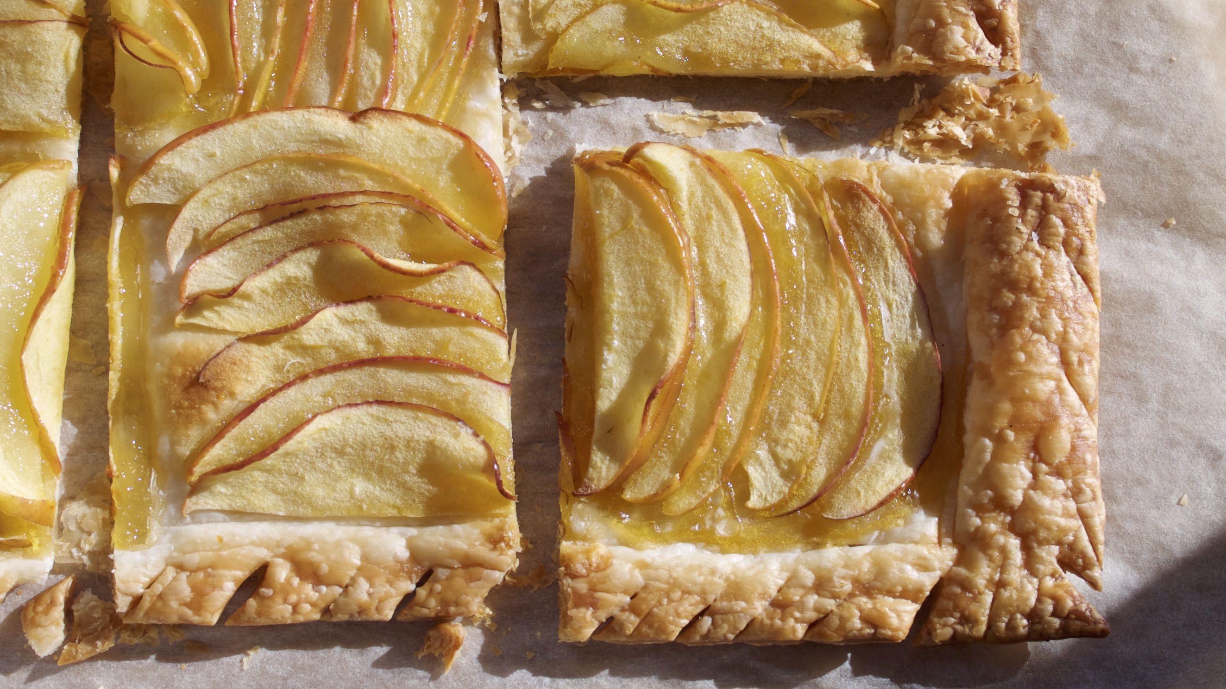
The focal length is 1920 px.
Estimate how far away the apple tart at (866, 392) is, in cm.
38.5
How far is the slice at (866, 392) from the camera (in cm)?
38.5
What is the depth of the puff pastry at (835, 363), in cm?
38.5
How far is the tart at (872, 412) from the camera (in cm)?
38.5
